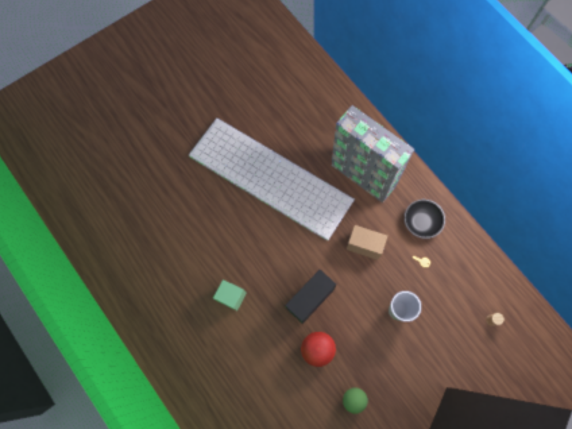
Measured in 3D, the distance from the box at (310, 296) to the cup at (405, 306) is 24.8 centimeters.
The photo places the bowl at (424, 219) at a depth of 114.3 centimeters.
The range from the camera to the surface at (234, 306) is 104.7 centimeters.
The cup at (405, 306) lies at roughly 107.4 centimeters from the camera.
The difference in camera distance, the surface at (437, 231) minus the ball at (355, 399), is 14.9 centimeters.
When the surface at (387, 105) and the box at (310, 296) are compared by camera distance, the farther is the surface at (387, 105).
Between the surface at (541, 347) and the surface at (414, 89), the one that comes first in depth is the surface at (541, 347).
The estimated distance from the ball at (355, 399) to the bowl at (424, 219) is 48.6 centimeters.
